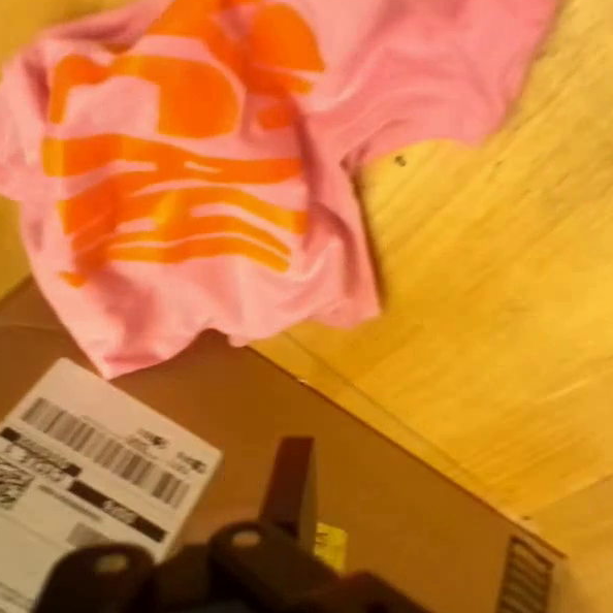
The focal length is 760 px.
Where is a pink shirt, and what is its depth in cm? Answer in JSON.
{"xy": [173, 133], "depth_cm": 32.0}
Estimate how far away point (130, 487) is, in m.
0.38
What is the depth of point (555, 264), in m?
0.38
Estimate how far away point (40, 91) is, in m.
0.34
